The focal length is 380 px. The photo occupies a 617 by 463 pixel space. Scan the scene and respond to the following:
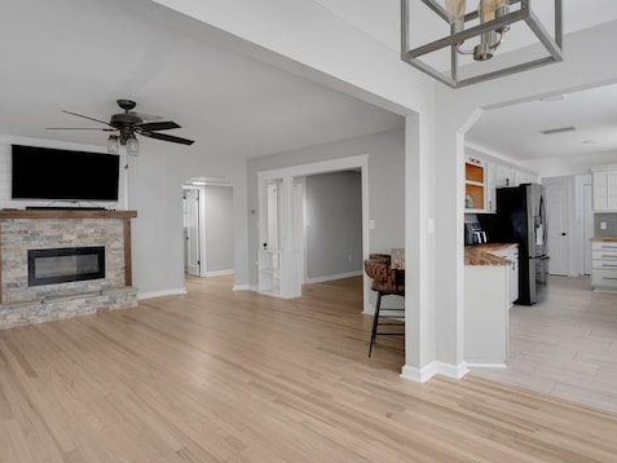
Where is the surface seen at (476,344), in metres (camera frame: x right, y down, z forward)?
(1.53, 1.02, 3.34)

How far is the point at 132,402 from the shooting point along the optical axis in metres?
2.92

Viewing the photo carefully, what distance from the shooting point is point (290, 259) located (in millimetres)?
6682

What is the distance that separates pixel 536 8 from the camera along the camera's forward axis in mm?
2236

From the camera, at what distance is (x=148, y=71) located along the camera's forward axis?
3.20 m

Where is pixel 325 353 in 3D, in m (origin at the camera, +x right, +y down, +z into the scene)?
(0.18, 1.22, 3.79)

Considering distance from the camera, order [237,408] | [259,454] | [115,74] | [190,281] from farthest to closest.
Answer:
[190,281]
[115,74]
[237,408]
[259,454]

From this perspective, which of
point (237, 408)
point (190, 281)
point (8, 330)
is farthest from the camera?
point (190, 281)

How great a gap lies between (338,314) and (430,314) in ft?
7.47

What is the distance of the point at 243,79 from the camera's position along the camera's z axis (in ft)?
10.9

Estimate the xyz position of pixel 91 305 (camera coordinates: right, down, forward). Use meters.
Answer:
(-3.20, 1.10, 5.89)

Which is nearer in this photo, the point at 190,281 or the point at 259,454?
the point at 259,454

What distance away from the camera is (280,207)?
6934 mm

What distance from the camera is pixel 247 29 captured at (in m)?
1.84

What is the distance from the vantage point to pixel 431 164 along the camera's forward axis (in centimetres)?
317

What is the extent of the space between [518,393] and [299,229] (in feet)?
15.4

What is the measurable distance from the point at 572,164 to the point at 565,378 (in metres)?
5.93

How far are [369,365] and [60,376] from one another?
2.71 metres

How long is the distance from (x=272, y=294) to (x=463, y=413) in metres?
4.72

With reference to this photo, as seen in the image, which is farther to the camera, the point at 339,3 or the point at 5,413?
the point at 5,413

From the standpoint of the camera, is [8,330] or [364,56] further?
[8,330]

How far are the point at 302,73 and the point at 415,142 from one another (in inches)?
49.7

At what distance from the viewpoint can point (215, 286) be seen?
317 inches
